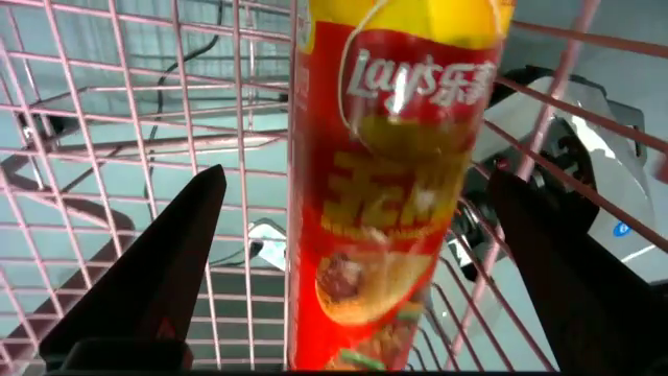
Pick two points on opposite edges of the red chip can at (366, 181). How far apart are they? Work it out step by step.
Real span: about 5.9 cm
Opposite edges: (297, 176), (460, 189)
Apparent span = sqrt((460 - 297)^2 + (189 - 176)^2) = 164 px
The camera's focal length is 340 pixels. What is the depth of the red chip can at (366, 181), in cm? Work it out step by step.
Depth = focal length * real span / apparent span = 340 * 5.9 / 164 = 12.2 cm
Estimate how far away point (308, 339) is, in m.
0.151
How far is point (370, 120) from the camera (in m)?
0.100
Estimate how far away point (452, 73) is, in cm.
9.4
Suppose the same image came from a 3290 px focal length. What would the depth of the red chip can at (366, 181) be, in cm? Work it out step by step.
Depth = focal length * real span / apparent span = 3290 * 5.9 / 164 = 118.4 cm
